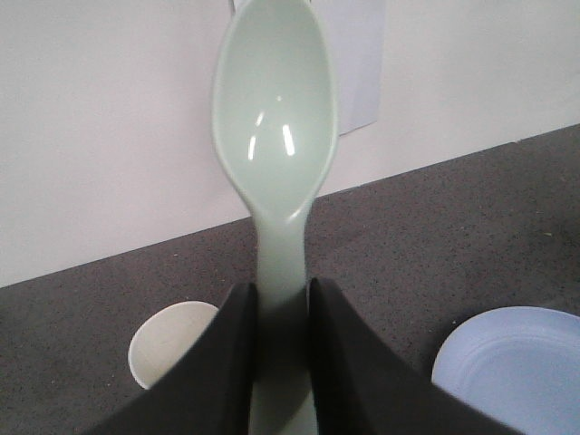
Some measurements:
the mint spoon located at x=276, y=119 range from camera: 128 millimeters.
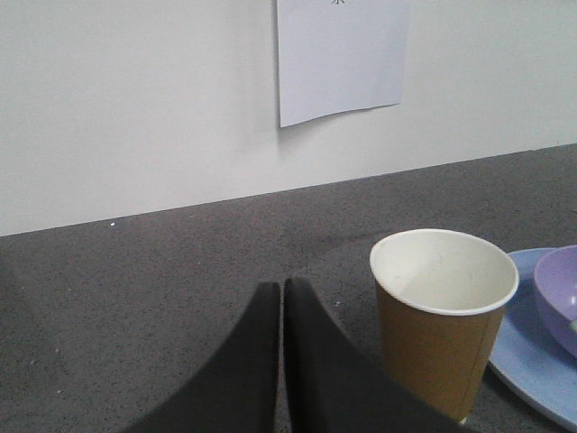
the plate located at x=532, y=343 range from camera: 368 millimeters.
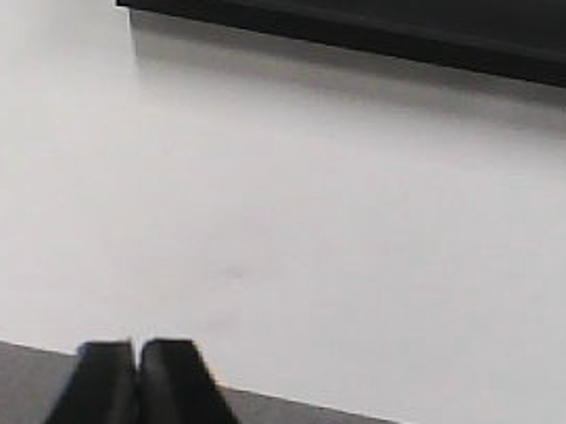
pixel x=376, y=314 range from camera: 850 millimeters.
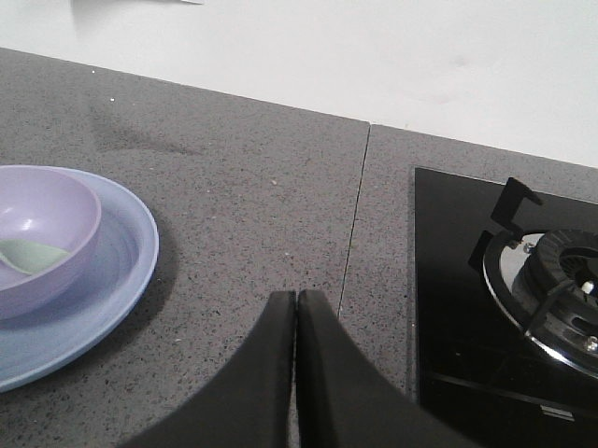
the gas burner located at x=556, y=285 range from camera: 361 millimeters.
